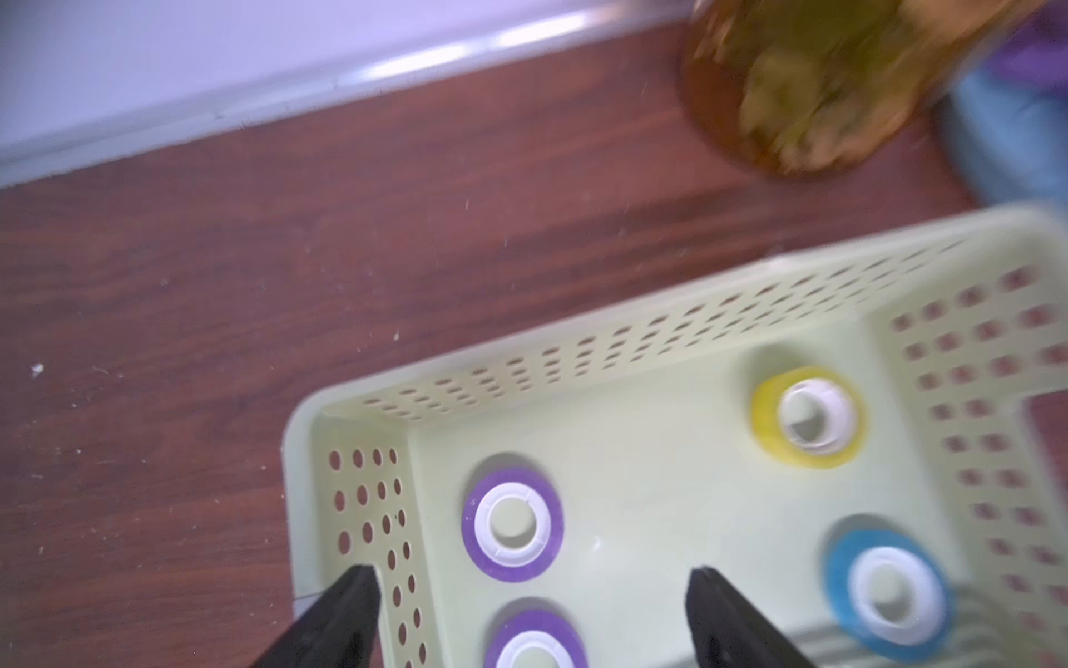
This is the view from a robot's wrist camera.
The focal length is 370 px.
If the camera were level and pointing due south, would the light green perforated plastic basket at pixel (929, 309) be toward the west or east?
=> west
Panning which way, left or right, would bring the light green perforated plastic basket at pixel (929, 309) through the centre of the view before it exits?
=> right
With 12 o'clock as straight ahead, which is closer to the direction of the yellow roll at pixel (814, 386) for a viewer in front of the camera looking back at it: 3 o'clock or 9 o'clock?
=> 9 o'clock
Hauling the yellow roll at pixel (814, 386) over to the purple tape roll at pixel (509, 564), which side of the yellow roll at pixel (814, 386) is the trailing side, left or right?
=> right
